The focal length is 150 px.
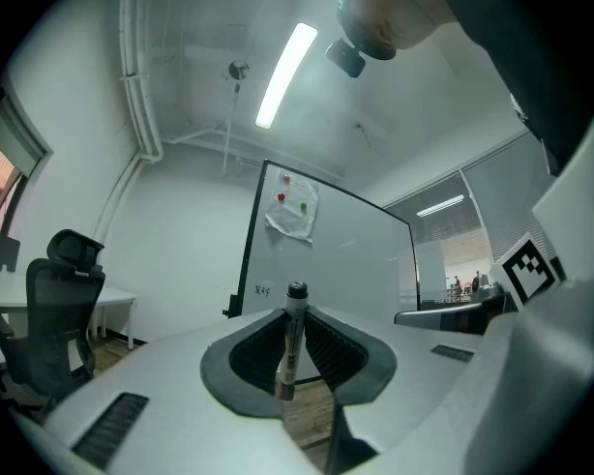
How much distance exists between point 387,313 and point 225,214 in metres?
2.33

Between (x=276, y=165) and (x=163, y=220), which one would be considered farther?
(x=163, y=220)

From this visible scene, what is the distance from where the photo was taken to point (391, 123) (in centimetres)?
182.9

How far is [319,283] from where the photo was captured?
54.6 cm

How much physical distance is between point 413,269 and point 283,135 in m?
2.69

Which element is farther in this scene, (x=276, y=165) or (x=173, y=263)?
(x=173, y=263)

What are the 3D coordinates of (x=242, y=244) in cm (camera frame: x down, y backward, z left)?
(10.4, -215.3, 83.8)

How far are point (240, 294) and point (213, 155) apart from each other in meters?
2.91

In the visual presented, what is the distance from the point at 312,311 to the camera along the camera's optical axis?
0.10 m

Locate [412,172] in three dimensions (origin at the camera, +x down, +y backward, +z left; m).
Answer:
(-0.938, -1.681, -1.668)

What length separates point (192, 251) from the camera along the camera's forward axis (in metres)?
1.78

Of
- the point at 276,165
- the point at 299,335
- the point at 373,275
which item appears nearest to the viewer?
the point at 299,335

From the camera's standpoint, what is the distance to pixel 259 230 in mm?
503

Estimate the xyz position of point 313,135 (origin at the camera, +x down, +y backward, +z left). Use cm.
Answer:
(-180.7, -227.4, -30.2)

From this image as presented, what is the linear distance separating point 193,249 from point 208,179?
47.60 inches

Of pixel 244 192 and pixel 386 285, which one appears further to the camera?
pixel 244 192

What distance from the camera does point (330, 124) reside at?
2.05 metres

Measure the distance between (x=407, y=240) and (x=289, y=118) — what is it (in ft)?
7.87

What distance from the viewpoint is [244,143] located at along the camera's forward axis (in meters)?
2.24

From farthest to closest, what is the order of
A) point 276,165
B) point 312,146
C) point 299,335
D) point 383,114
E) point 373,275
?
point 312,146 > point 383,114 > point 373,275 > point 276,165 > point 299,335

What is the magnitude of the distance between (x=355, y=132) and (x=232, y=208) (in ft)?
8.19

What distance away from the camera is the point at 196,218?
192.2cm

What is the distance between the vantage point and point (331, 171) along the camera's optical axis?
3000 millimetres
